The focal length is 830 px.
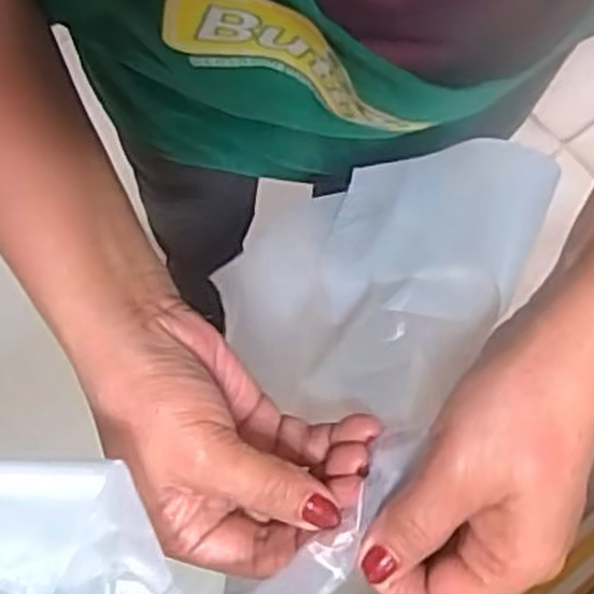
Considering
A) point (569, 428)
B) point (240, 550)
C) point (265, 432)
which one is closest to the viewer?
point (569, 428)

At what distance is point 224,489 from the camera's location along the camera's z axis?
0.296 m

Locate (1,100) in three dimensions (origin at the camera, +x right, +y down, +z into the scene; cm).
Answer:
(-11.2, -7.5, 30.7)

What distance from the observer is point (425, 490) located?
0.291 meters

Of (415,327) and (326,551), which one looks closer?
(326,551)

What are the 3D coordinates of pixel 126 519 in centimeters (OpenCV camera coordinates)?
(-5.5, 7.2, 26.4)

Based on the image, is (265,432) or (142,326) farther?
(265,432)

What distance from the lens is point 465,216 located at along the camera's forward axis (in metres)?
0.351

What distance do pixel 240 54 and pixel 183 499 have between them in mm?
171

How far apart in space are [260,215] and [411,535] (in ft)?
2.169

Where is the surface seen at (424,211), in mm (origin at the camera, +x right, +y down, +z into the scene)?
(56, -38, 371)

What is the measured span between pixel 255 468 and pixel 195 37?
0.160 m

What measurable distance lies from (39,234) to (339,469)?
0.145 metres

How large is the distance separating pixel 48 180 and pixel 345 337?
0.153m

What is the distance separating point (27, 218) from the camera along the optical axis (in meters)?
0.306

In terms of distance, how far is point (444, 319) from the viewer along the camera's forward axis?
1.106ft

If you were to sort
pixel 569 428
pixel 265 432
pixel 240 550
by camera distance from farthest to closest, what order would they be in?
pixel 265 432, pixel 240 550, pixel 569 428

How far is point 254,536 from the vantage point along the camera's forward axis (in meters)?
0.315

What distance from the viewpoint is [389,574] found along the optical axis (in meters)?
0.306

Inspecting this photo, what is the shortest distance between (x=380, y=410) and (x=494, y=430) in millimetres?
71

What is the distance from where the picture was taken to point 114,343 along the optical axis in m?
0.299

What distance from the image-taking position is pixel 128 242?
32.7 centimetres

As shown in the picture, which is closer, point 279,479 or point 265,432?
point 279,479
